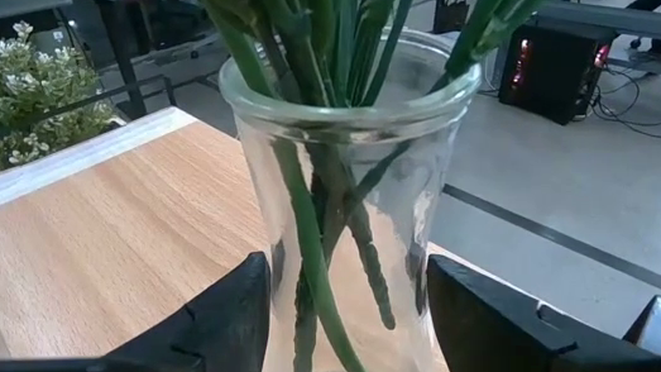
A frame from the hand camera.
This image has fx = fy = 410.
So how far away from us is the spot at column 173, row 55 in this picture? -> 3.464 m.
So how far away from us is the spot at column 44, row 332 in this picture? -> 0.193 m.
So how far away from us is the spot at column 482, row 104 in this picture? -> 2.634 m.
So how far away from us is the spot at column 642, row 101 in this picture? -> 2.510 m.
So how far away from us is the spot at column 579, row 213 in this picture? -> 1.772 m.
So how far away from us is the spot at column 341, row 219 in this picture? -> 0.079 m.
